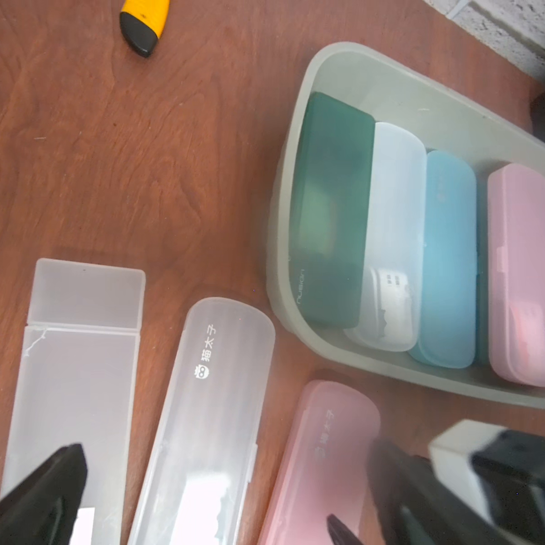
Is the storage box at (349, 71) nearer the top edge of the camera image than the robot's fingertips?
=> yes
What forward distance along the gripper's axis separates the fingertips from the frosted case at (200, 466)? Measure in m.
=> 0.080 m
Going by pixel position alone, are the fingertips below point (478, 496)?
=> no
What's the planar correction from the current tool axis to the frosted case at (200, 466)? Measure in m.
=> left by 0.022 m; down by 0.130 m
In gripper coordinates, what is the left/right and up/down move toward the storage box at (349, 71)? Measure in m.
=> right by 0.109 m; up by 0.121 m
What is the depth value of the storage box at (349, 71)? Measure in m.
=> 0.279 m
